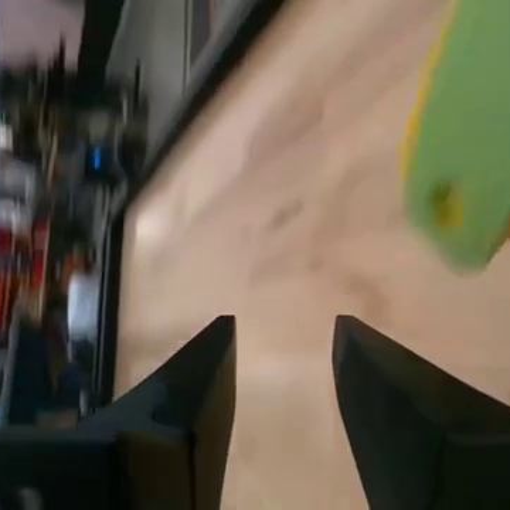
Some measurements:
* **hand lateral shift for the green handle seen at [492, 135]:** 3.5 centimetres right
